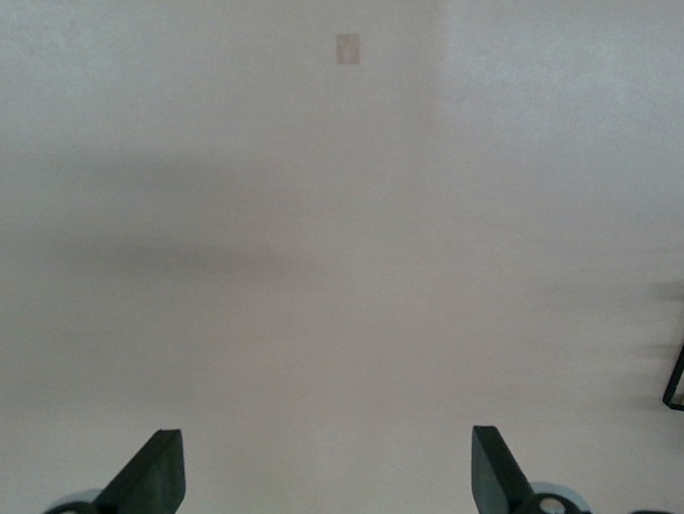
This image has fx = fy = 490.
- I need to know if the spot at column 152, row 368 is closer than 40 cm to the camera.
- No.
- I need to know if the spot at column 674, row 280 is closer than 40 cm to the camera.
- No.
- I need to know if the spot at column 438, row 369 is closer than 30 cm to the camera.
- No.
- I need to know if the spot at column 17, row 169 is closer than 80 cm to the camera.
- Yes.
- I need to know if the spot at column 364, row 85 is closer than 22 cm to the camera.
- No.
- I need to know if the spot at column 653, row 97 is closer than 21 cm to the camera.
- No.
